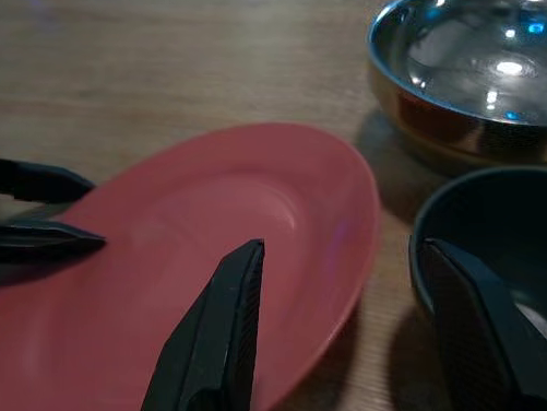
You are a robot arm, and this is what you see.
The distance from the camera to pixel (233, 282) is 8.5 cm.
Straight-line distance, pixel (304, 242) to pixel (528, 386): 15.5 cm.
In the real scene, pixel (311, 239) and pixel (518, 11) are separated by 19.6 cm, point to point.
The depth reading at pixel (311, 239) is 21.2 cm.
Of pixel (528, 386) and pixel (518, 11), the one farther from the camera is pixel (518, 11).
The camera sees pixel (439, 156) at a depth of 22.7 cm.
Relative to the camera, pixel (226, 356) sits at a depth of 7.0 cm.
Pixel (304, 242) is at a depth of 21.6 cm.
